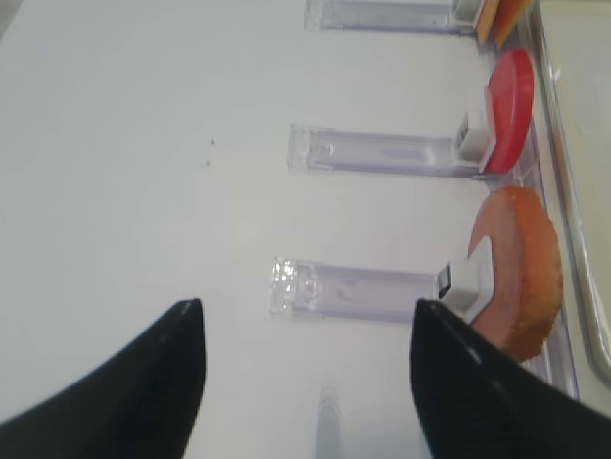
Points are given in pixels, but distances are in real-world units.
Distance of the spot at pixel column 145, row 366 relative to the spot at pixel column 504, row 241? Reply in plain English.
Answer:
Between the spot at pixel column 504, row 241 and the spot at pixel column 145, row 366, the distance is 21.2 centimeters.
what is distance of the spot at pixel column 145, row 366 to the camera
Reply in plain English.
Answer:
Relative to the camera, the spot at pixel column 145, row 366 sits at a depth of 8.5 centimeters.
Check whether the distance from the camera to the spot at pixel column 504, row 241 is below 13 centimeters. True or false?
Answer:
False.
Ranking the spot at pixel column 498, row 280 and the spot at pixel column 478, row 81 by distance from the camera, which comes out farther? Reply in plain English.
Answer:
Of the spot at pixel column 498, row 280 and the spot at pixel column 478, row 81, the more remote from the camera is the spot at pixel column 478, row 81.
